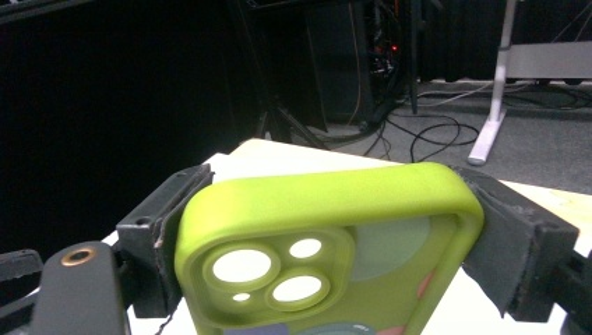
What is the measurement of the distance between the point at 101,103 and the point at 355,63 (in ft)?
3.552

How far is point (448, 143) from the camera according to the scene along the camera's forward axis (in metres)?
1.521

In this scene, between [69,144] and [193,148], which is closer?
[69,144]

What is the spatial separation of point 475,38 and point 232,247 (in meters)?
2.166

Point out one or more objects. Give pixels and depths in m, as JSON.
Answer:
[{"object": "lime-green soft phone case", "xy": [328, 244], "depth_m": 0.072}]

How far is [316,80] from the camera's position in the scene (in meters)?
1.444

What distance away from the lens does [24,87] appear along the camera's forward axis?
782mm

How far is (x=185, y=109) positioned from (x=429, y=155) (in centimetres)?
114.7

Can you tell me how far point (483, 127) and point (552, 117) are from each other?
0.339 metres

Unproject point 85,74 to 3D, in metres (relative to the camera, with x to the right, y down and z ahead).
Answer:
(-0.627, -0.276, 0.900)

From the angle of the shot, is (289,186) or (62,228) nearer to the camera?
(289,186)

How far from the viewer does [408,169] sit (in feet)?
0.246

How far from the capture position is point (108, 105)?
968mm

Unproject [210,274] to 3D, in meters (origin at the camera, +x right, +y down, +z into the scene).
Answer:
(-0.020, 0.025, 0.071)

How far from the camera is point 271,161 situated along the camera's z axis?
580mm

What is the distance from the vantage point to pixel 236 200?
67mm

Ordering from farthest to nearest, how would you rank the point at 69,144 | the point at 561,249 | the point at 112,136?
the point at 112,136 > the point at 69,144 > the point at 561,249

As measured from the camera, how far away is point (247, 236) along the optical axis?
63 millimetres
